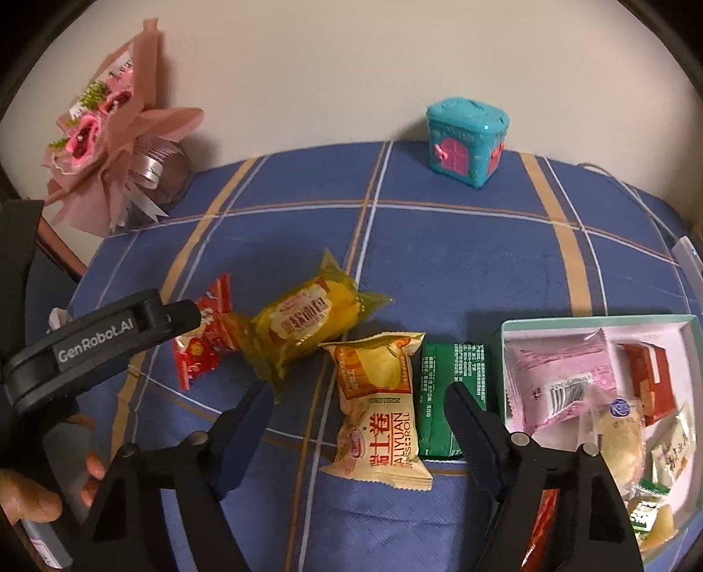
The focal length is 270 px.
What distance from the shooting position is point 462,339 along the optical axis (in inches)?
7.33

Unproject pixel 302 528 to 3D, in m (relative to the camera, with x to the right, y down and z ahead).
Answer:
(-0.037, 0.152, 0.139)

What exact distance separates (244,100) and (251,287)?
32.0 cm

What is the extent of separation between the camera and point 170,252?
308 millimetres

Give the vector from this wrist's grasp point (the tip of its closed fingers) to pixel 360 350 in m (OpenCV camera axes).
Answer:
(0.001, -0.012, 0.028)

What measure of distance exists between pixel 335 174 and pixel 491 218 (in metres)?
0.195

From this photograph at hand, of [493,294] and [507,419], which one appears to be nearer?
[507,419]

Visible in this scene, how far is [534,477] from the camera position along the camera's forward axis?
0.051 metres

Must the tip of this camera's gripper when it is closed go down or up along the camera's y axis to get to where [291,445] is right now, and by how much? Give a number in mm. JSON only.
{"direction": "down", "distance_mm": 60}

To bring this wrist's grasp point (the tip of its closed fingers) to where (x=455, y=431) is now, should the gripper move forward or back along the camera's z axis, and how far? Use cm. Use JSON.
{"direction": "back", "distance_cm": 3.5}

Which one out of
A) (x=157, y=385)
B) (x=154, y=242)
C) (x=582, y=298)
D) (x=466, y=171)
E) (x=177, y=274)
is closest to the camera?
(x=582, y=298)

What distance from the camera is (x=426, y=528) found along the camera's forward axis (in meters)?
0.128

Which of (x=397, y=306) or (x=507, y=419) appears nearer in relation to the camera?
(x=507, y=419)

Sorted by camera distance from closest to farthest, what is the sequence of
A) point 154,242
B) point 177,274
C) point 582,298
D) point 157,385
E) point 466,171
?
point 582,298 → point 157,385 → point 466,171 → point 177,274 → point 154,242

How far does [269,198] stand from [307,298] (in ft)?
0.687

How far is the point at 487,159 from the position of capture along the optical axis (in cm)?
23.1

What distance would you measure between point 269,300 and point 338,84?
1.014 feet

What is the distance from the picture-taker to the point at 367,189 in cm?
28.6

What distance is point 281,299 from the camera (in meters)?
0.181

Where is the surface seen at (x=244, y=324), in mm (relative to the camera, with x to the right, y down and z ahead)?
(-81, 11, 184)

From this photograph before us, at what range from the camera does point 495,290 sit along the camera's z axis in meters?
0.199

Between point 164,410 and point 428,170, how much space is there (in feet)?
1.278

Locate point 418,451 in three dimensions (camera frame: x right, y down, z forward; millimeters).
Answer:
(36, 83, 139)

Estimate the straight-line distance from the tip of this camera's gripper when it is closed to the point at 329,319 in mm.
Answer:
55

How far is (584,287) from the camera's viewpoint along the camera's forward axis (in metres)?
0.183

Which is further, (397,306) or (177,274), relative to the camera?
(177,274)
